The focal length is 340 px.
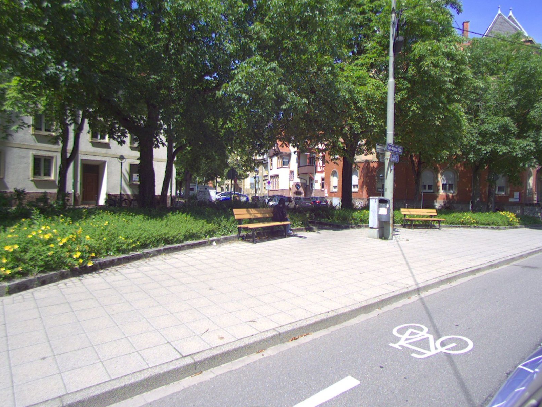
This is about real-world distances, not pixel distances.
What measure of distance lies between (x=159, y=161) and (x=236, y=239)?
2215 cm

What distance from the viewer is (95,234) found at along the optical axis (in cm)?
591

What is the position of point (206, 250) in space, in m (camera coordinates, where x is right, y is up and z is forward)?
(-1.42, -0.98, 7.27)

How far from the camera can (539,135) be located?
18406 millimetres

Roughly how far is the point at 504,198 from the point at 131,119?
3641cm

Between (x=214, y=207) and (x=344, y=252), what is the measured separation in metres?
6.21

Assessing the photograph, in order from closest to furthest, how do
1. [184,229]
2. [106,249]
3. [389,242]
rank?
[106,249] < [184,229] < [389,242]

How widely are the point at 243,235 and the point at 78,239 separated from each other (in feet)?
15.0

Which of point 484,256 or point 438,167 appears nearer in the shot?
point 484,256

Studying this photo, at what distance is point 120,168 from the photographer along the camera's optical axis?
26.5 meters

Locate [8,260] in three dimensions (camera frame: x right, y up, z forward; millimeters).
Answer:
(-3401, -712, 4251)

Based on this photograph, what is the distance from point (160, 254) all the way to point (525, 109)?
24337 millimetres

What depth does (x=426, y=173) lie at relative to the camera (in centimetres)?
3645

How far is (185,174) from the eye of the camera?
171 feet

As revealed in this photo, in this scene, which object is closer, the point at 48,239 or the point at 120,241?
the point at 48,239

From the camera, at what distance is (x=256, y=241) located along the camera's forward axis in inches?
342

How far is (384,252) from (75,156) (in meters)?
23.7

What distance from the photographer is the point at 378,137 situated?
16107mm

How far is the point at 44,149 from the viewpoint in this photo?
22.6 meters

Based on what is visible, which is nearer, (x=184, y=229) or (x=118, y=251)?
(x=118, y=251)

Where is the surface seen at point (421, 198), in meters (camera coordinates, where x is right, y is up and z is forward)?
(15.97, 0.46, 36.26)

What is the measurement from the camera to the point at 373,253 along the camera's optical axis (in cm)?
808

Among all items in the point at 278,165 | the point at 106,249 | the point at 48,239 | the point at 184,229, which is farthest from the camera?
the point at 278,165
